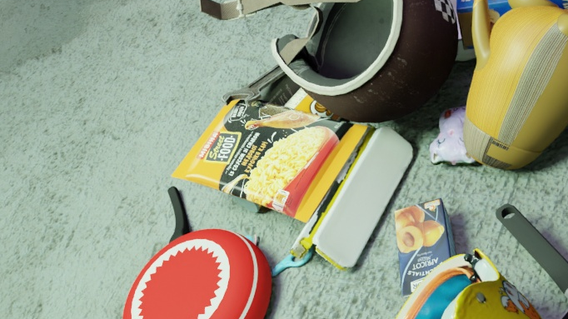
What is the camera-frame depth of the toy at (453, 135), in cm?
98.8
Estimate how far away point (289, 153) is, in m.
1.050
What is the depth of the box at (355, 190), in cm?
99.0
